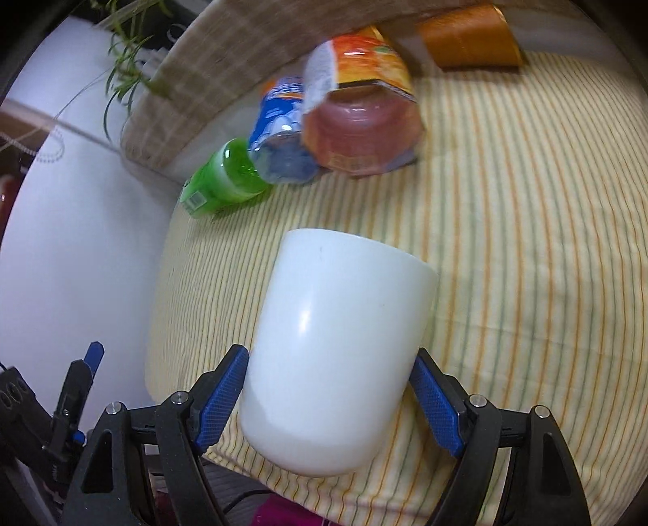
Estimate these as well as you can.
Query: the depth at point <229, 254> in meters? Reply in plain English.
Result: Measured from the camera, point <229, 254> is 0.255 metres away.
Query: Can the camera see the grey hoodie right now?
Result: no
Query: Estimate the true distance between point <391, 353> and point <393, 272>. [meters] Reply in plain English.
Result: Taking depth into account, point <391, 353> and point <393, 272> are 0.028 metres apart.
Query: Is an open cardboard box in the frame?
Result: no
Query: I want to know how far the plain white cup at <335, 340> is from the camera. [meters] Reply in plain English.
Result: From where the picture was taken, the plain white cup at <335, 340> is about 0.079 metres away.
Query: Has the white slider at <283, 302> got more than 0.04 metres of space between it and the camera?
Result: This photo doesn't show any white slider.
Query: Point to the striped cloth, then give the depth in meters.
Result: <526, 242>, 0.100 metres
